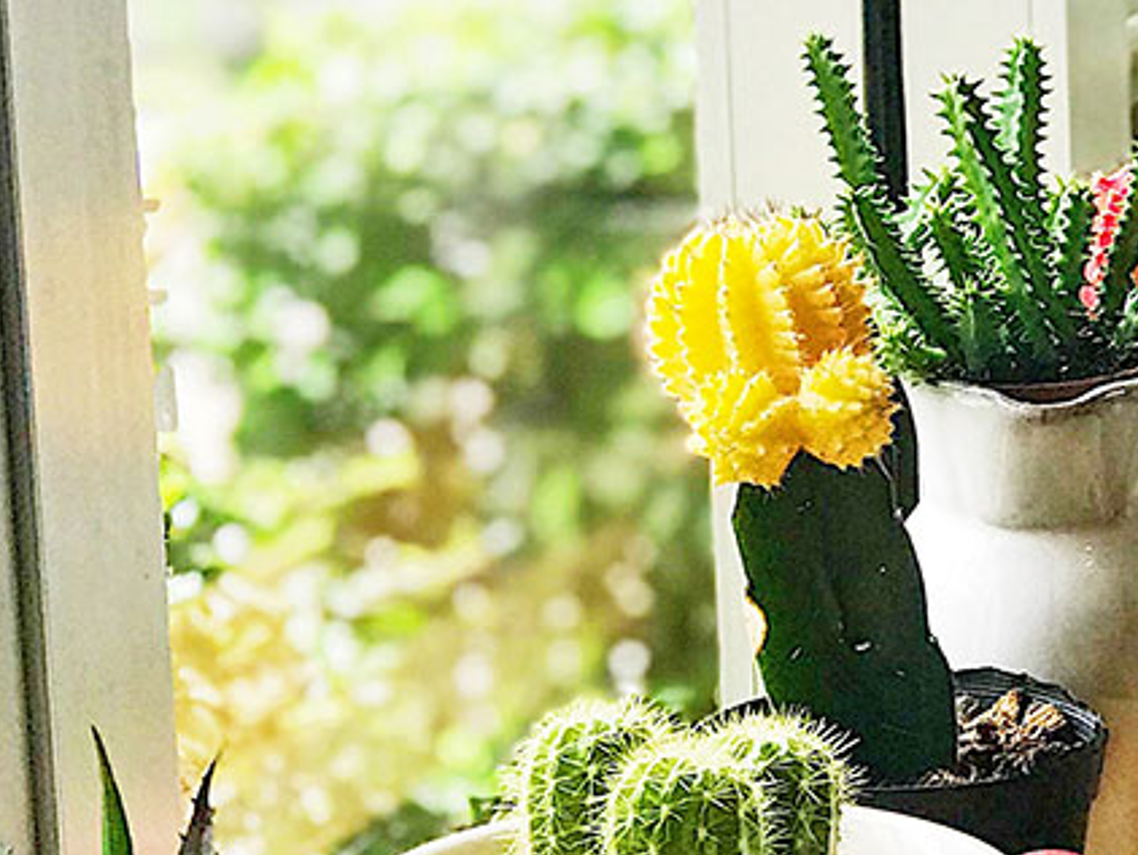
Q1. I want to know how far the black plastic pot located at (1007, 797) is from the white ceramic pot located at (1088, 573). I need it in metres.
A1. It comes to 0.09 m.

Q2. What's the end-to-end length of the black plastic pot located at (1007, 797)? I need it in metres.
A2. Around 0.09 m long.

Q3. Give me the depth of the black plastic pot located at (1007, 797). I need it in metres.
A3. Around 1.24 m.

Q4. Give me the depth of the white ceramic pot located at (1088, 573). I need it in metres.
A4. Looks like 1.32 m.

